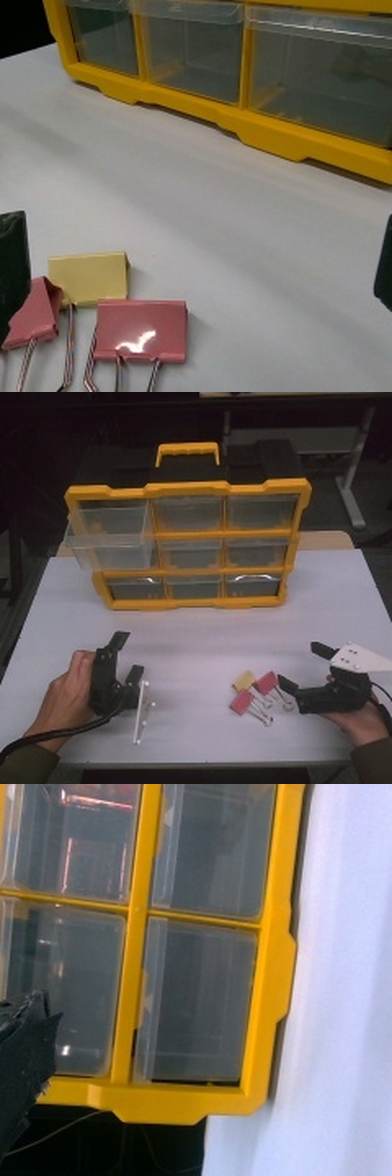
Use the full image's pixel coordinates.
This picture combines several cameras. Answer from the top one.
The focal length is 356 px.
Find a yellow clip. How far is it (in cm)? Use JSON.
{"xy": [88, 276], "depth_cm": 18.6}
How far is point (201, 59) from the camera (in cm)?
30.6
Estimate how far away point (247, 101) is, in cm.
29.3
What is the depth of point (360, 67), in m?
0.225
